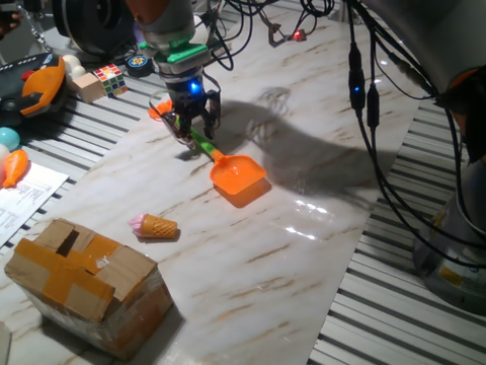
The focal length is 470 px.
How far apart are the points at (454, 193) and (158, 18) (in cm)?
57.6
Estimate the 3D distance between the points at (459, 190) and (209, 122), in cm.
55.2
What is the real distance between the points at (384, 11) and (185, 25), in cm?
43.3
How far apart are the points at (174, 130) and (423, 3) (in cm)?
60.5
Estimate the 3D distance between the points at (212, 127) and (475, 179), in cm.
57.3
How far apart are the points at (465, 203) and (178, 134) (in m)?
0.585
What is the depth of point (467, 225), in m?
0.674
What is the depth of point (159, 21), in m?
0.824
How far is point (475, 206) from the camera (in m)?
0.666
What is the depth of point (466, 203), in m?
0.678
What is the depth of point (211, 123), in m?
1.028
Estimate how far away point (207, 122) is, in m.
1.038
